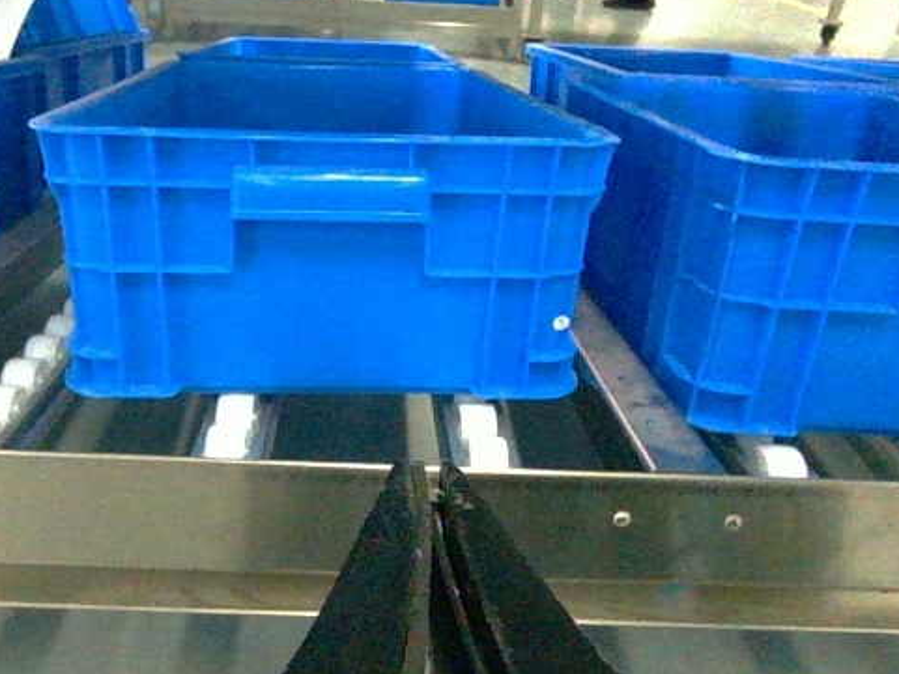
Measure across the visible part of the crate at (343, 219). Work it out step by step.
Real size ≈ 29.2 cm
Edge pixels: (60, 219), (589, 219)
Apparent size = 589 − 60 = 529 px
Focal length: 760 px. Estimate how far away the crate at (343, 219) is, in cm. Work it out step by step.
Distance = focal length × real size / apparent size = 760 × 29.2 / 529 = 42.0 cm
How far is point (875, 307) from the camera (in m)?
0.406
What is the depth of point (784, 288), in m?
0.402
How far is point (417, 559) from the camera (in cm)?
7.8
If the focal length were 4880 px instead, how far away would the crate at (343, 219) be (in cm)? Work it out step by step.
Distance = focal length × real size / apparent size = 4880 × 29.2 / 529 = 269.4 cm
